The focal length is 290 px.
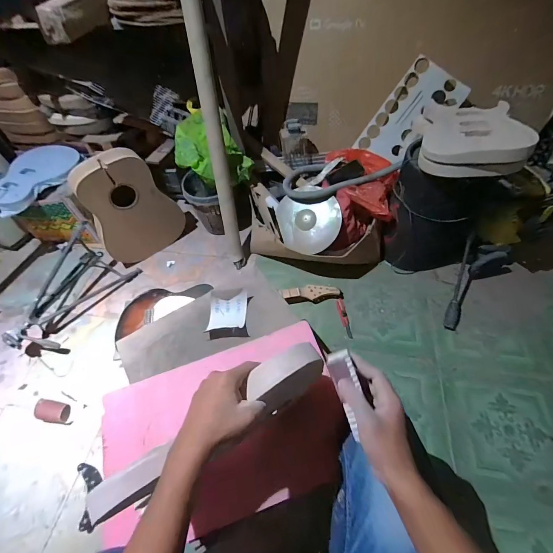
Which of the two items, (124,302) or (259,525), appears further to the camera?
(124,302)

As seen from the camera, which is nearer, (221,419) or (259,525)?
(221,419)

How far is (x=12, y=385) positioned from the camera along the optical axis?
114.9 centimetres

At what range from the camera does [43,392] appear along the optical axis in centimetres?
113.7

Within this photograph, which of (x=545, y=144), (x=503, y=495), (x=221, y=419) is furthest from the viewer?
(x=545, y=144)

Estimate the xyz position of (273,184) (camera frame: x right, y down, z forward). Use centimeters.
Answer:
(-1.5, -46.8, 149.6)

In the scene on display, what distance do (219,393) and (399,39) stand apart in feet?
5.33

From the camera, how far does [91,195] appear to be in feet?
3.71

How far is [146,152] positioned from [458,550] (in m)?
1.74

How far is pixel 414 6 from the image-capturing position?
3.944 ft

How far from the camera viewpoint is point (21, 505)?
91.7 cm

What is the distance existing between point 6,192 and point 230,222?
971mm

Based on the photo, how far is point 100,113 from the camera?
1450 mm

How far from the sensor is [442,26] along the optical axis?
121.3 cm

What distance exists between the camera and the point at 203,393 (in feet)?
1.27

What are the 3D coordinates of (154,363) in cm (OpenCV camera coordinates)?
(-31.5, 22.4, 76.0)

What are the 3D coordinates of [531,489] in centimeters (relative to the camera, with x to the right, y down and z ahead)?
(77.8, 65.0, 88.7)

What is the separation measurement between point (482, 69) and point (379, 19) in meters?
0.48

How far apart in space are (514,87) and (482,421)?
51.95 inches

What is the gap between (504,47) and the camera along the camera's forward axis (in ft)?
3.83

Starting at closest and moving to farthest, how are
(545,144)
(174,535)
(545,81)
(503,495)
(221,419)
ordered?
1. (174,535)
2. (221,419)
3. (503,495)
4. (545,144)
5. (545,81)

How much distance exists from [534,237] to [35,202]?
7.240 ft
